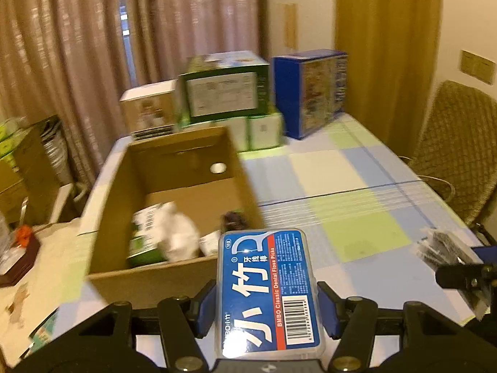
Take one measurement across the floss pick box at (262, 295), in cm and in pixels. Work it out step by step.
Actual span ≈ 5.1 cm
Endpoints: (217, 296), (317, 294)
Apparent span = √((317 - 217)² + (296 - 294)²) = 100 px
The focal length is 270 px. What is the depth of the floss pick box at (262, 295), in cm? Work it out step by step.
Depth = focal length × actual span / apparent span = 270 × 5.1 / 100 = 13.8 cm
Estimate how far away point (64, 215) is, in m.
1.114
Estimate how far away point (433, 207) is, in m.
0.516
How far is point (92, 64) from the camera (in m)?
1.143
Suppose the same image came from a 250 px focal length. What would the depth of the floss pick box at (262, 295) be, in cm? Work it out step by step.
Depth = focal length × actual span / apparent span = 250 × 5.1 / 100 = 12.8 cm
